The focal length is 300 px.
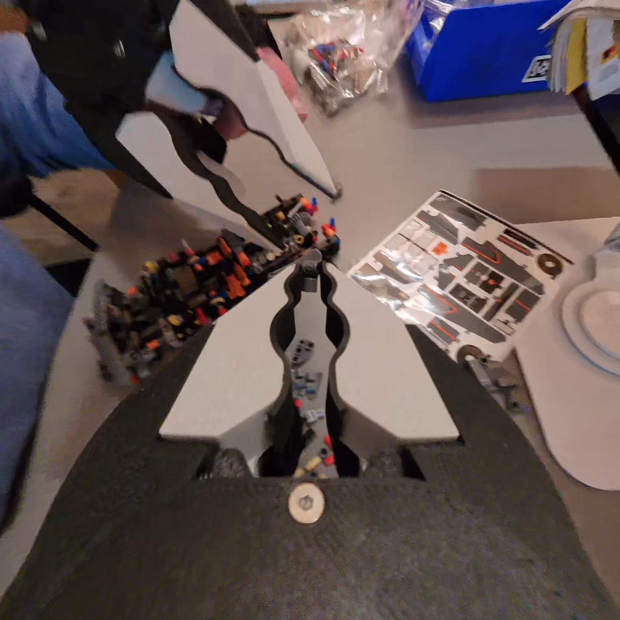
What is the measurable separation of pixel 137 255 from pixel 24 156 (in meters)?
0.145

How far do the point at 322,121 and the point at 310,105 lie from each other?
40 millimetres

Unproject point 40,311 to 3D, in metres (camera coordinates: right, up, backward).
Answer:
(-0.268, 0.000, -0.300)

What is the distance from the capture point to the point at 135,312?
0.970 ft

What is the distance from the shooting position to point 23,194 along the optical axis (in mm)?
375

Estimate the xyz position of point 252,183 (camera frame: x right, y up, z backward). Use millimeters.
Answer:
(-71, 159, -363)

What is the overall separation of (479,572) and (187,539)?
4.2cm

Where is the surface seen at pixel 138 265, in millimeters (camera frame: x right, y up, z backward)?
(-190, 51, -330)

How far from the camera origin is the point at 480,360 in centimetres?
24.7

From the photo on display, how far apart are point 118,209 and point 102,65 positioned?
0.270m

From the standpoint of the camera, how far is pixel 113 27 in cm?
12.8

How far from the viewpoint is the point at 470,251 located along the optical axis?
0.295 meters

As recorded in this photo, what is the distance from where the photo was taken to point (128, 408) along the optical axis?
70 millimetres

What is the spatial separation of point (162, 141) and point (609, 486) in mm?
353

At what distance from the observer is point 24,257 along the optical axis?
11.80 inches

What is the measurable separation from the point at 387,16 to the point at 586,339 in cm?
51.1

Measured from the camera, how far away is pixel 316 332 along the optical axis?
0.282 metres

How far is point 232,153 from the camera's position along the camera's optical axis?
1.268ft
